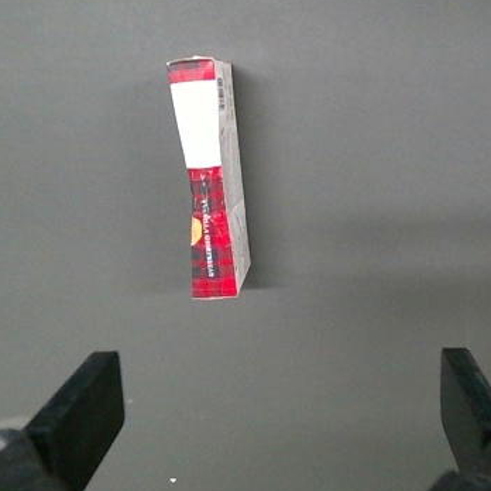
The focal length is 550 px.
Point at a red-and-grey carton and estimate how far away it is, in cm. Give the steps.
Location: (210, 179)
Edge pixels: (198, 56), (225, 299)
Size in pixels = sqrt((225 - 198)^2 + (299 - 56)^2) = 244 px
Real size: about 21.2 cm
Distance = focal length * real size / size in pixels = 550 * 21.2 / 244 = 47.8 cm
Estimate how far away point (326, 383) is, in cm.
57.8
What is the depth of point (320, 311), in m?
0.562
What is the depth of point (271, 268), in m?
0.553
